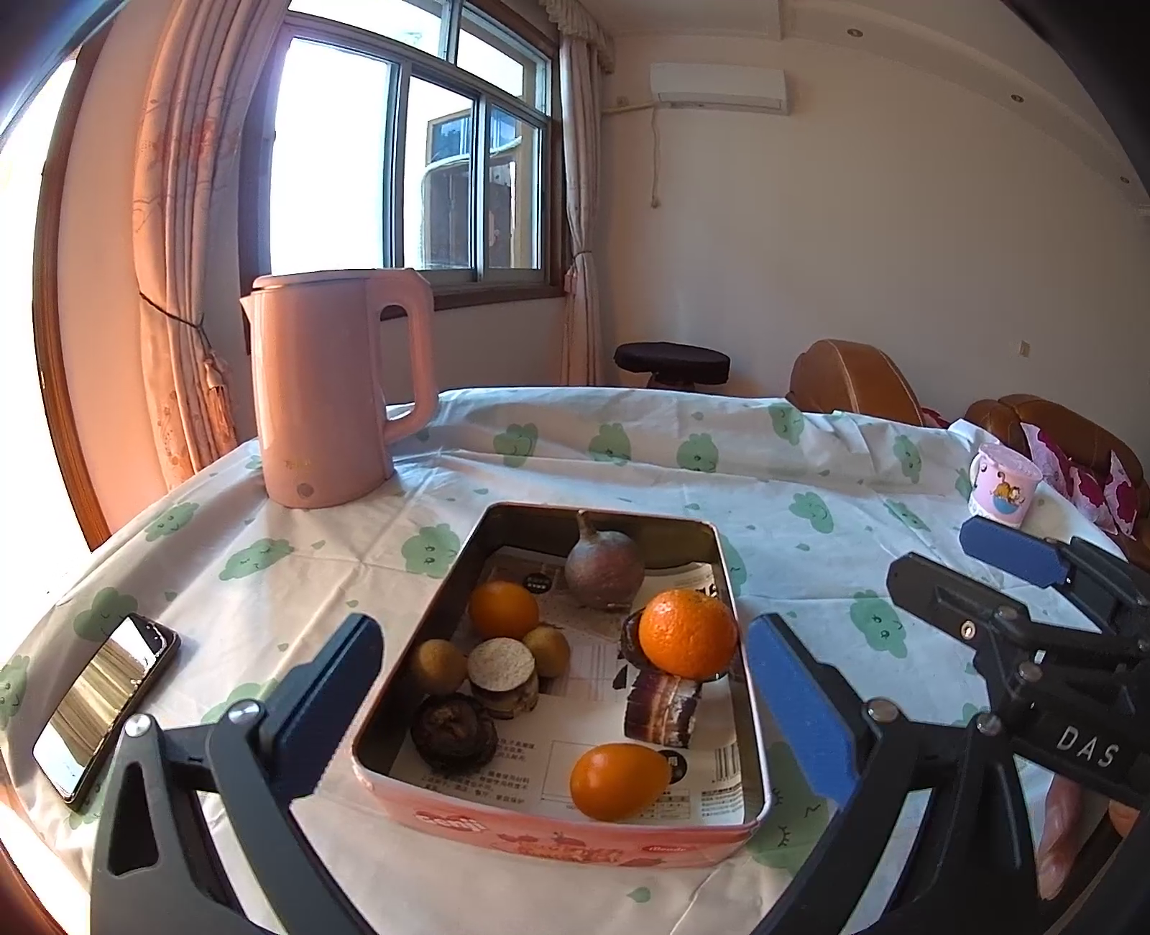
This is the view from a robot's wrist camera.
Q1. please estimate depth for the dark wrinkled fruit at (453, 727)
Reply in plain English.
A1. The dark wrinkled fruit at (453, 727) sits about 160 millimetres away.

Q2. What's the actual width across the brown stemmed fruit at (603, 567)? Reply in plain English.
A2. Looks like 45 millimetres.

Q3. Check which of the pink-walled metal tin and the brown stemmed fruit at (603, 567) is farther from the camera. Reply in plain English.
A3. The brown stemmed fruit is the more distant one.

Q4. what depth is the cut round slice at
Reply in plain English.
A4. Around 186 millimetres.

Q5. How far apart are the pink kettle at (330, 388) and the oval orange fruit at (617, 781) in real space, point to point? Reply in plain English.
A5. Best guess: 361 millimetres.

